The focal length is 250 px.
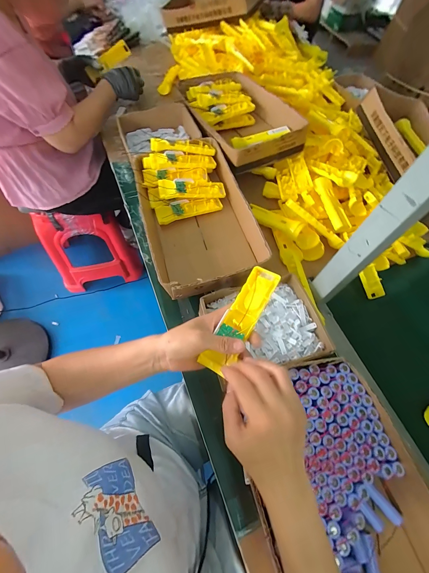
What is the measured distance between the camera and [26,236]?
4.474 feet

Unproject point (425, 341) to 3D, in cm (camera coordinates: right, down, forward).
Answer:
(55.0, 14.3, 65.8)

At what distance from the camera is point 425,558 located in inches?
13.77

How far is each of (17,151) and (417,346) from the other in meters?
1.203

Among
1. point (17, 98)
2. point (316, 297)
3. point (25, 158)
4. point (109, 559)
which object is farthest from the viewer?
point (25, 158)

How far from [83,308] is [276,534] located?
1269 millimetres

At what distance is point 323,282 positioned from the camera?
1.552 feet

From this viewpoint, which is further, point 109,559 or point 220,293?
point 220,293

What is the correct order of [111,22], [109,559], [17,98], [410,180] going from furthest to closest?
[111,22]
[17,98]
[410,180]
[109,559]

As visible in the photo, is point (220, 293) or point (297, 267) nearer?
point (220, 293)

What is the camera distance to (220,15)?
3.153ft

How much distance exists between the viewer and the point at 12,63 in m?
0.565

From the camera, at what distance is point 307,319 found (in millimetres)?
488

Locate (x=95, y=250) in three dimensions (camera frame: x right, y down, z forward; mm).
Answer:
(-730, -224, 1555)

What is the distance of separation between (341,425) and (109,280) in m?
1.201

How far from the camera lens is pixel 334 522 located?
0.331 metres

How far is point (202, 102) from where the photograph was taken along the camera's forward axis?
0.745 metres

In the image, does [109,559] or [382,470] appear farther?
[382,470]

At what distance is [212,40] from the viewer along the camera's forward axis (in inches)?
39.18

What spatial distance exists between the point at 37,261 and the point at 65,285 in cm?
22.3

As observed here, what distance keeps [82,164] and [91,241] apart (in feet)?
2.604

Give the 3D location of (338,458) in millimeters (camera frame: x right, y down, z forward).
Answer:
(179, 246, 364)

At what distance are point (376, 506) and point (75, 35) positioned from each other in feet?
6.293
